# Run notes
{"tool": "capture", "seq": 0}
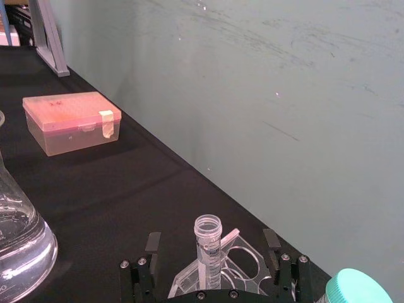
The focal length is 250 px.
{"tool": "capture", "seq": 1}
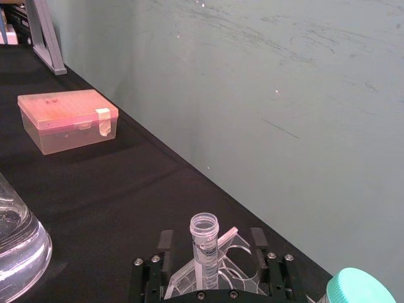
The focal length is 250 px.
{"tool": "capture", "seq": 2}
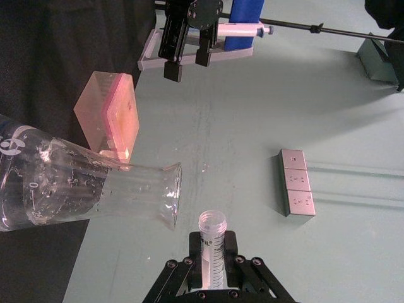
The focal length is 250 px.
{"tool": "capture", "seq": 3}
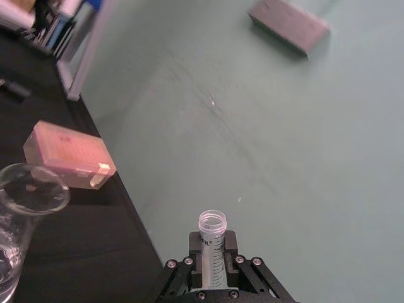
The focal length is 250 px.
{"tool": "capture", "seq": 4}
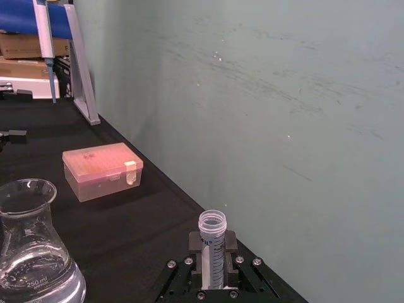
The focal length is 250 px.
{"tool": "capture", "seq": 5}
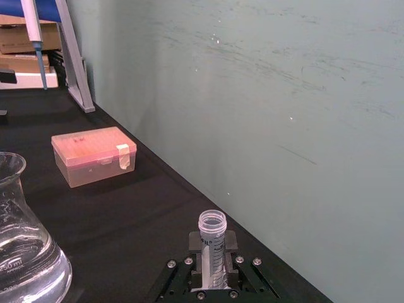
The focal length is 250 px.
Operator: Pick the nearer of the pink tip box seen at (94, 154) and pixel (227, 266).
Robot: Pixel (227, 266)
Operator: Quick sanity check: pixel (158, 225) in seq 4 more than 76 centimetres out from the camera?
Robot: No
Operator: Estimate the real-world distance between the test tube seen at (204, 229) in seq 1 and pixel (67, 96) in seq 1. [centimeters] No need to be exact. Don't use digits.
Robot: Thirty-four centimetres
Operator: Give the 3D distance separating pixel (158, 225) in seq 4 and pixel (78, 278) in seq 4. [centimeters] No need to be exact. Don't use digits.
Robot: Fifteen centimetres
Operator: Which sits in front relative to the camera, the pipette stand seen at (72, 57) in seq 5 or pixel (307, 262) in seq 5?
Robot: The pipette stand seen at (72, 57) in seq 5
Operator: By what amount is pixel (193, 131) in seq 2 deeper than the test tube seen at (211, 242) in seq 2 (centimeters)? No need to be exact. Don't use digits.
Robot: Eighty-two centimetres
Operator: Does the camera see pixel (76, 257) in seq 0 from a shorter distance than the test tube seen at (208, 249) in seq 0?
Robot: No
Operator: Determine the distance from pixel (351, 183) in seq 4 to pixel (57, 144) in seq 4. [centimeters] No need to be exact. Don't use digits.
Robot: Sixty-eight centimetres
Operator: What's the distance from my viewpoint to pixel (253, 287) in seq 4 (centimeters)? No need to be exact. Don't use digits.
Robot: Twelve centimetres
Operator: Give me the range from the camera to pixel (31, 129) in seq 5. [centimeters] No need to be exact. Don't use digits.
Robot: Fifty-two centimetres
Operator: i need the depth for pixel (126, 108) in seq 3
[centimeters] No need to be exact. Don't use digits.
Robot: One hundred seven centimetres
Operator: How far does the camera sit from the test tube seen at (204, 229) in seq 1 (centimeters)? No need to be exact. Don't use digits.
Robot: Sixteen centimetres
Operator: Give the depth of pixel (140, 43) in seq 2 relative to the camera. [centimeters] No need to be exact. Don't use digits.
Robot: Fifty-seven centimetres
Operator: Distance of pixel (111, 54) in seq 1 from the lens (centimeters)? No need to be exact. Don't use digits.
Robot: One hundred nine centimetres
